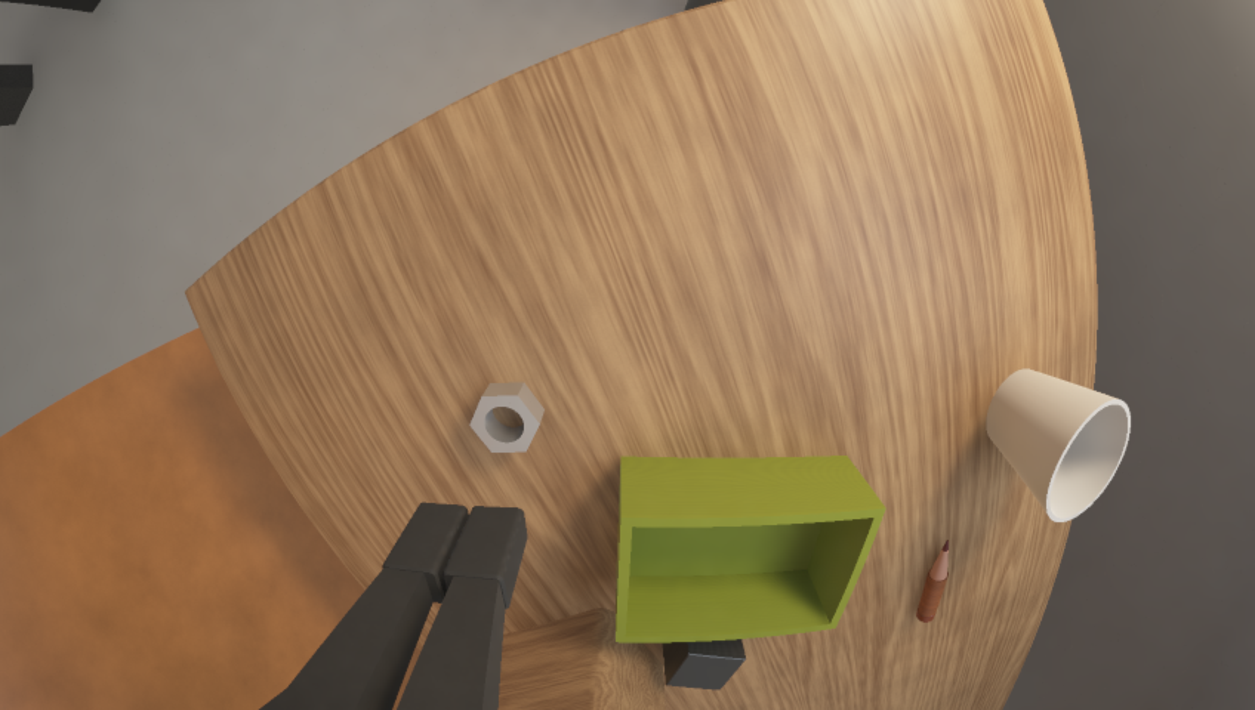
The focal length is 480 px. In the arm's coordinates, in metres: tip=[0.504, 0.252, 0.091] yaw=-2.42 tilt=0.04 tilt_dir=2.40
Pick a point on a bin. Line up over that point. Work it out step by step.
Bin: at (739, 561)
Going straight down, the gripper lands at: (558, 322)
Error right in the image ≈ 0.105 m
Error up in the image ≈ -0.158 m
Image right, in the arm's axes = (cos(yaw), sin(yaw)) = (cos(-2.42), sin(-2.42)) = (-0.751, -0.661)
Image up, in the arm's axes = (-sin(yaw), cos(yaw)) = (0.661, -0.751)
Move = error right × image right + error up × image up = 0.105 × (-0.751, -0.661) + (-0.158) × (0.661, -0.751) = (-0.183, 0.049) m
Target = tip + move = (0.504, 0.252) + (-0.183, 0.049) = (0.321, 0.301) m
Length of the move = √((-0.183)² + 0.049²) = 0.189 m
Already lined up (within 0.02 m)? 0.189 ≥ 0.02, so no
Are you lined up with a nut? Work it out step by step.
Nut: at (502, 432)
Going straight down, the gripper lands at: (558, 322)
Error right in the image ≈ -0.033 m
Error up in the image ≈ -0.057 m
Image right, in the arm's axes = (cos(yaw), sin(yaw)) = (cos(-2.42), sin(-2.42)) = (-0.751, -0.661)
Image up, in the arm's axes = (-sin(yaw), cos(yaw)) = (0.661, -0.751)
Move = error right × image right + error up × image up = -0.033 × (-0.751, -0.661) + (-0.057) × (0.661, -0.751) = (-0.013, 0.065) m
Target = tip + move = (0.504, 0.252) + (-0.013, 0.065) = (0.491, 0.317) m
Length of the move = √((-0.013)² + 0.065²) = 0.066 m
Lined up (within 0.02 m)? 0.066 ≥ 0.02, so no
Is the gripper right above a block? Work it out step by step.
Block: at (702, 663)
Going straight down, the gripper lands at: (558, 322)
Error right in the image ≈ 0.080 m
Error up in the image ≈ -0.217 m
Image right, in the arm's axes = (cos(yaw), sin(yaw)) = (cos(-2.42), sin(-2.42)) = (-0.751, -0.661)
Image up, in the arm's axes = (-sin(yaw), cos(yaw)) = (0.661, -0.751)
Move = error right × image right + error up × image up = 0.080 × (-0.751, -0.661) + (-0.217) × (0.661, -0.751) = (-0.204, 0.110) m
Target = tip + move = (0.504, 0.252) + (-0.204, 0.110) = (0.300, 0.362) m
Length of the move = √((-0.204)² + 0.110²) = 0.232 m
Lined up (within 0.02 m)? 0.232 ≥ 0.02, so no
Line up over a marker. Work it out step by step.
Marker: at (934, 587)
Going straight down, the gripper lands at: (558, 322)
Error right in the image ≈ 0.271 m
Error up in the image ≈ -0.207 m
Image right, in the arm's axes = (cos(yaw), sin(yaw)) = (cos(-2.42), sin(-2.42)) = (-0.751, -0.661)
Image up, in the arm's axes = (-sin(yaw), cos(yaw)) = (0.661, -0.751)
Move = error right × image right + error up × image up = 0.271 × (-0.751, -0.661) + (-0.207) × (0.661, -0.751) = (-0.340, -0.024) m
Target = tip + move = (0.504, 0.252) + (-0.340, -0.024) = (0.164, 0.228) m
Length of the move = √((-0.340)² + (-0.024)²) = 0.341 m
Already lined up (within 0.02 m)? 0.341 ≥ 0.02, so no
